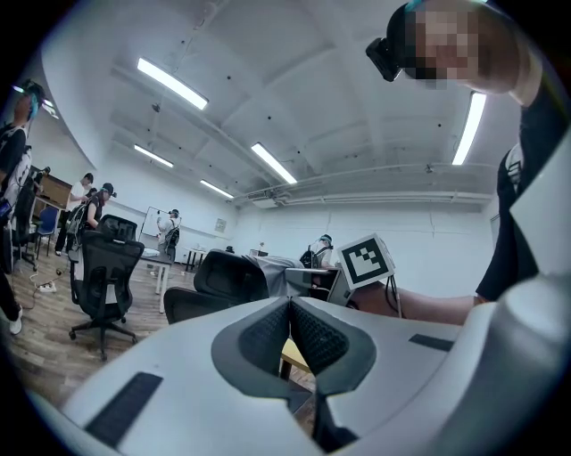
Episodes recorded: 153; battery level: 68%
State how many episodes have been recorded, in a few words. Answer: 153 episodes
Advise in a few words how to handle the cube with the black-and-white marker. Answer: Hold its edges, keeping the marker uncovered.
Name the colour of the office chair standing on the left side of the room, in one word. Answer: Black
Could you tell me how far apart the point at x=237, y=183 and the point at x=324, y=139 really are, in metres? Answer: 3.41m
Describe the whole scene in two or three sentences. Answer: A gripper's jaws fill the bottom of a wide, fisheye view of a bright room with white walls and long ceiling lights. Several people wearing headgear stand around the room among office chairs and tables. On the right, someone leans in close with an arm stretched out beside a white cube bearing a black-and-white square marker.
